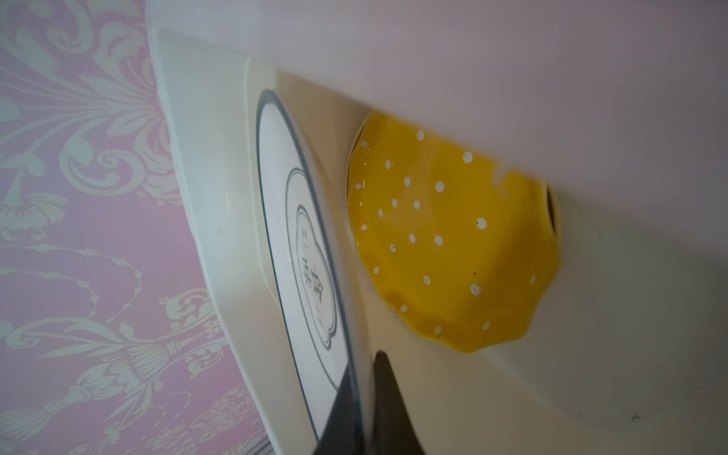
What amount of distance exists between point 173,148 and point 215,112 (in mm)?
38

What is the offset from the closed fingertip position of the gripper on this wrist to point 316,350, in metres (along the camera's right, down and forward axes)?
(-0.031, 0.026, 0.069)

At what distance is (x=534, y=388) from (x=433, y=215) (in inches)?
6.13

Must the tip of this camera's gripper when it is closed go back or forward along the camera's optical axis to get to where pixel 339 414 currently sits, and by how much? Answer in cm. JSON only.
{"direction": "back", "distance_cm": 2.9}

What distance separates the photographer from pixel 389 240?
0.841 ft

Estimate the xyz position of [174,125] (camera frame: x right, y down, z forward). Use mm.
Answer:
(-126, -59, 168)

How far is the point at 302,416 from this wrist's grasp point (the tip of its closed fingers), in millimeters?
128

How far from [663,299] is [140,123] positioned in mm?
353

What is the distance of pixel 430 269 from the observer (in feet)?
0.734

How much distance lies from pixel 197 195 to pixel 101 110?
0.076 metres

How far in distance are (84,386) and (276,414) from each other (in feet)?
0.851

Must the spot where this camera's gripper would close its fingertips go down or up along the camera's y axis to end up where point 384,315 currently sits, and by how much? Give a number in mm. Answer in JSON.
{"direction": "down", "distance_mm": 36}

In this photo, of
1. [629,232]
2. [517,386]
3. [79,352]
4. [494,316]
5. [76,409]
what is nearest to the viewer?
[629,232]

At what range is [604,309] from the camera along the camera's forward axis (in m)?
0.162

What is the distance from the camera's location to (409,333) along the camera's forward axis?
0.240 m

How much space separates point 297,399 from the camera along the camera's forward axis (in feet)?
0.630

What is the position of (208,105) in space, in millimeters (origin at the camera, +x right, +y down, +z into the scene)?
(-105, -72, 170)

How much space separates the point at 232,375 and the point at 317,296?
427 mm

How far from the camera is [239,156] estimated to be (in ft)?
0.654

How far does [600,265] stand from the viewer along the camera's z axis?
0.521 ft

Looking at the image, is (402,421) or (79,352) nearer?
(402,421)

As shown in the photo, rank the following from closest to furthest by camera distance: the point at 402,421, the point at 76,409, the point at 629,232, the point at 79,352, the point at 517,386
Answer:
the point at 402,421
the point at 629,232
the point at 517,386
the point at 79,352
the point at 76,409

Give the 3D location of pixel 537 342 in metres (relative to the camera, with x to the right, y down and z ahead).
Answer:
(0.133, 0.088, 0.199)

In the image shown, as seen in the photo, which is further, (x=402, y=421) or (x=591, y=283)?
(x=591, y=283)

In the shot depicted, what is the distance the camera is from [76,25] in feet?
0.486

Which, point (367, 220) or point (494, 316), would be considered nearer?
point (494, 316)

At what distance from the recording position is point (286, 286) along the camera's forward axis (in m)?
0.177
